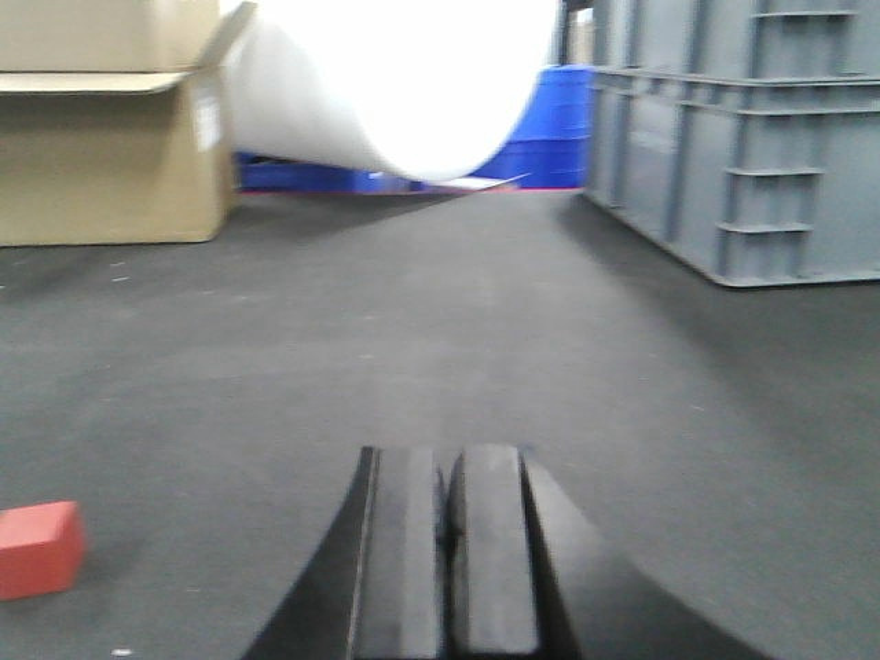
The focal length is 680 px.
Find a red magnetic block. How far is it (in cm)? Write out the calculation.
Location: (41, 536)
Opposite edges: (42, 505), (42, 593)
Span in the image = 593 - 505 = 88 px
Real span ≈ 4.8 cm
Distance = focal length × real span / span in the image = 680 × 4.8 / 88 = 37.1 cm
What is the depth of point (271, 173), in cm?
139.3
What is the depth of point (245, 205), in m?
1.271
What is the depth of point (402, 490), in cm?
9.4
